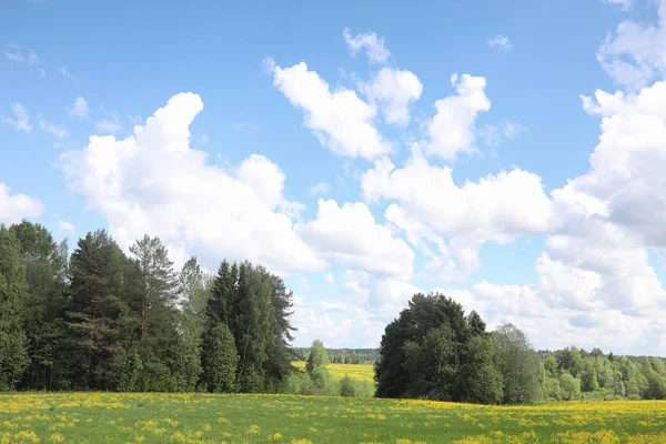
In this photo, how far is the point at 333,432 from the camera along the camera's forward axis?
23.4m

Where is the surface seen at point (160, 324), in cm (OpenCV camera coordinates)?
(-2317, 1378, 6481)

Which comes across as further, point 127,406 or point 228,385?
point 228,385

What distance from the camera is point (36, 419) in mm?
25016

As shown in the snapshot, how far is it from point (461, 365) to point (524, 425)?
42.1 metres

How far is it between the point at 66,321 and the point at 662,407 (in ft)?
243

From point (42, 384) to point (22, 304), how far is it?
11057 millimetres

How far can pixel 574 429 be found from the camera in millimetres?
26656

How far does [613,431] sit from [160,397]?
37.8m

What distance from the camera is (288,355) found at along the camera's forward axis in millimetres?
79562

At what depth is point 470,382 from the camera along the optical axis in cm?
6512

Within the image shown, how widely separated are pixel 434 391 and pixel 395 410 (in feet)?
104

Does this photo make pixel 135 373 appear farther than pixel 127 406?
Yes

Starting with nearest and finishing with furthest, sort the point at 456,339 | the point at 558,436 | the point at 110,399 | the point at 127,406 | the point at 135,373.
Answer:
the point at 558,436, the point at 127,406, the point at 110,399, the point at 135,373, the point at 456,339

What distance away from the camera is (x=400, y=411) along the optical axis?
38750 mm

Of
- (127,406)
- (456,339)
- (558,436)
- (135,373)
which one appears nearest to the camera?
(558,436)

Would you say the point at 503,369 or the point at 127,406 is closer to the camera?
the point at 127,406

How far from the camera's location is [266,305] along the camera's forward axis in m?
75.2

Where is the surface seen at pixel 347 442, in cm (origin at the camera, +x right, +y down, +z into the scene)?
(63, 921, 2017)

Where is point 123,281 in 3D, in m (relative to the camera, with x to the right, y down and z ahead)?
(-28.77, 8.16, 66.38)

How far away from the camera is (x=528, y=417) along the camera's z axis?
114 ft

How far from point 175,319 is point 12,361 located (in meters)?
19.0

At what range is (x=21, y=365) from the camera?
57.9 m
